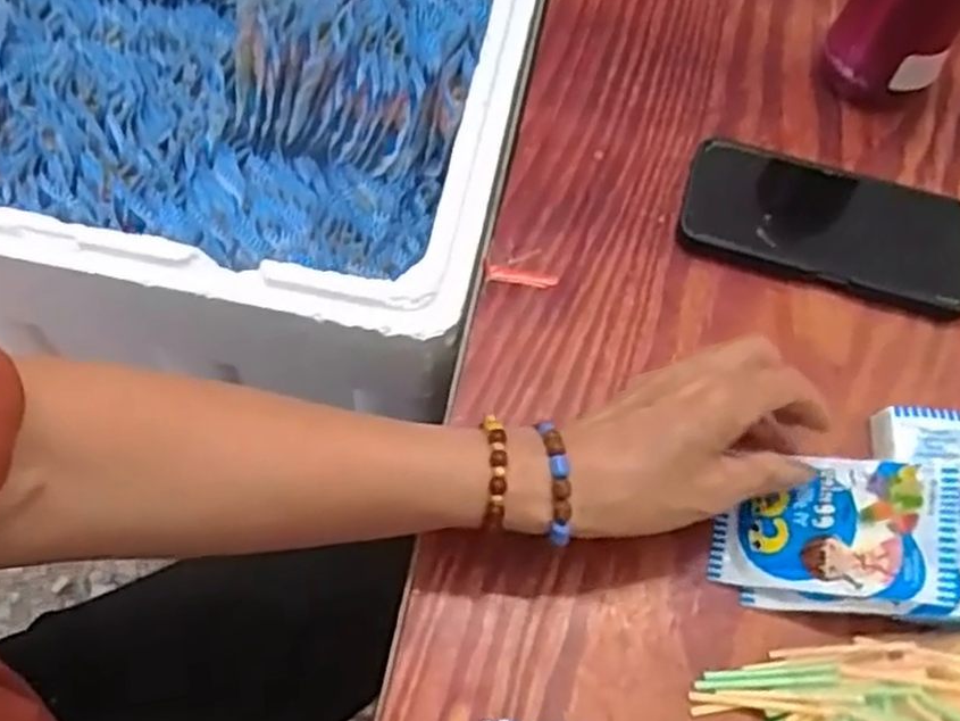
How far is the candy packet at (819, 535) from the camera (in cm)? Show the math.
Edge pixels: (713, 530), (938, 550)
Real span: about 10.4 cm
Apparent span = sqrt((938 - 713)^2 + (550 - 530)^2) = 226 px
Focal length: about 900 px
Depth = focal length * real span / apparent span = 900 * 10.4 / 226 = 41.4 cm
